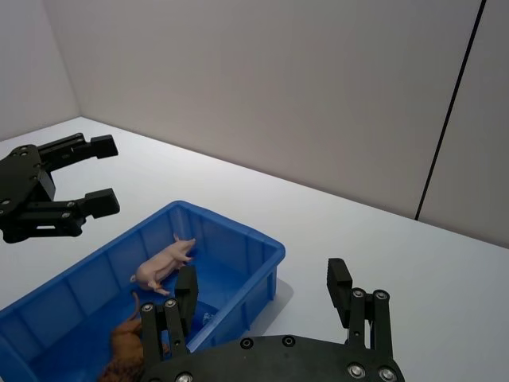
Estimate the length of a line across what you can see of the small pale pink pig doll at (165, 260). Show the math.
Physical span ≈ 7.9 cm
Opposite edges: (147, 289), (179, 239)
Apparent span = √((179 - 147)² + (289 - 239)²) = 59 px
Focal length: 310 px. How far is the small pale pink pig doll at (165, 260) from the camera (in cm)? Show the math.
Distance from the camera = focal length · physical span / apparent span = 310 · 7.9 / 59 = 41.5 cm
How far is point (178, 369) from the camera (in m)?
0.105
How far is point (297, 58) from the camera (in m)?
0.486
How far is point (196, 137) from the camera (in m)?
0.704
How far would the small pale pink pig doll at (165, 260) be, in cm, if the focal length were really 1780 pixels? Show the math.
Distance from the camera = focal length · physical span / apparent span = 1780 · 7.9 / 59 = 238.3 cm
